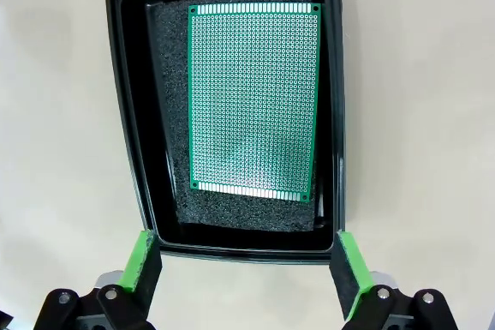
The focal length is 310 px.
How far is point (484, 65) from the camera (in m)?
0.150
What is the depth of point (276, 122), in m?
0.186
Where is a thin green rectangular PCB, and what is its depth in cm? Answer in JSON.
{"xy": [253, 52], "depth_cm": 17.8}
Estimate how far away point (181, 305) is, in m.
0.275
